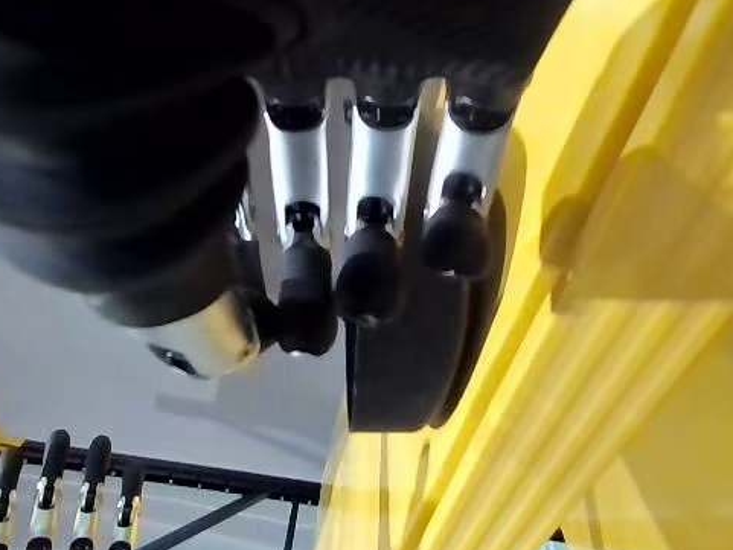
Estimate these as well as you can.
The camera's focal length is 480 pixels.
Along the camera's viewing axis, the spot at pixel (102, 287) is 0.064 m out.
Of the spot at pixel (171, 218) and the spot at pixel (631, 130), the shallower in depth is the spot at pixel (171, 218).
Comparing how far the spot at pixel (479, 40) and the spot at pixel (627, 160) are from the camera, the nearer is the spot at pixel (479, 40).
